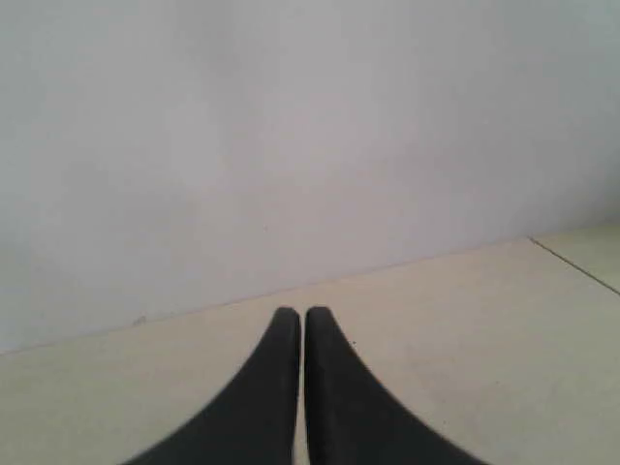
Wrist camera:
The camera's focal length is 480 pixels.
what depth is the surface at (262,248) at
67.3 centimetres
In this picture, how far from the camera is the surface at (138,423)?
48.0 centimetres
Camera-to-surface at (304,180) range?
64.8 centimetres
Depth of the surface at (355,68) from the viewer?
60.5 centimetres
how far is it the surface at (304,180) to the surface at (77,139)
28.6 centimetres
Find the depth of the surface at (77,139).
58.6 centimetres
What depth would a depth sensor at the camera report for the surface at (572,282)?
60.3 centimetres
